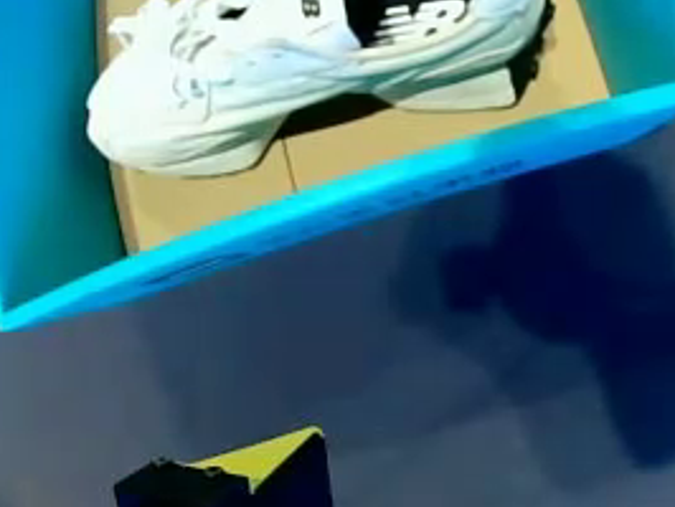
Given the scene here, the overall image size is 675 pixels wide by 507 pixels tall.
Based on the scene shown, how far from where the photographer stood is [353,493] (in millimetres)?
354

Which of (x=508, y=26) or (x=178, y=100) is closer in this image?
(x=508, y=26)

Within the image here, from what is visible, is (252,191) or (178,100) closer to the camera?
(178,100)

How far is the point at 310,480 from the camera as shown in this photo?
0.108m

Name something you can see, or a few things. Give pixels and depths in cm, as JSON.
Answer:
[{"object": "white shoe", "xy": [321, 31], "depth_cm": 22.3}]

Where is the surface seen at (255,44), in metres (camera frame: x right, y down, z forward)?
(-0.042, -0.091, 0.227)

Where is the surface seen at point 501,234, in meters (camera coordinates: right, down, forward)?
(0.100, -0.012, 0.317)

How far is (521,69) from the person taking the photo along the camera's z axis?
1.009 ft

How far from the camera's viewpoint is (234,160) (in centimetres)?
33.5

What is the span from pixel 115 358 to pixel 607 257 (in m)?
0.372

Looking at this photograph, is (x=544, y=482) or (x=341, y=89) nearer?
(x=341, y=89)

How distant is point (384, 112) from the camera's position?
32.8 cm

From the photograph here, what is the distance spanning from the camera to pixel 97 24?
38.4 centimetres

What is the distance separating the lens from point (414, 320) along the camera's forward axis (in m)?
0.334

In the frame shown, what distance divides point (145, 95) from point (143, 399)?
0.229 meters

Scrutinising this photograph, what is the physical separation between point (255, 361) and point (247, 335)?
1.8 centimetres

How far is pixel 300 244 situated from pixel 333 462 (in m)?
0.150

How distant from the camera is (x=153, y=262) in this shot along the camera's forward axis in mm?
220
